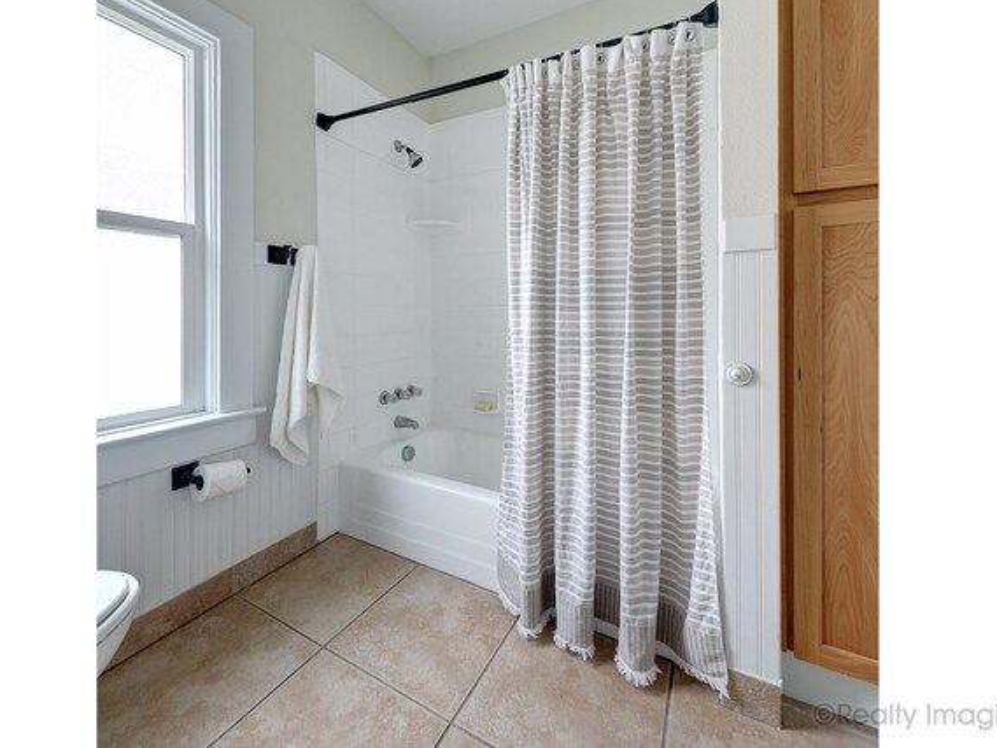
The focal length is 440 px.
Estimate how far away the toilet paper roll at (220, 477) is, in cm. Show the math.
Edges: (190, 485), (248, 478)
True span ≈ 19.2 cm
Span in pixels = √((248 − 190)² + (485 − 478)²) = 58 px
Depth = focal length × true span / span in pixels = 440 × 19.2 / 58 = 145.7 cm
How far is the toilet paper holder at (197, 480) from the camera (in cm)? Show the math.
Edges: (170, 472), (250, 471)
True span ≈ 25.8 cm
Span in pixels = √((250 − 170)² + (472 − 471)²) = 80 px
Depth = focal length × true span / span in pixels = 440 × 25.8 / 80 = 141.9 cm
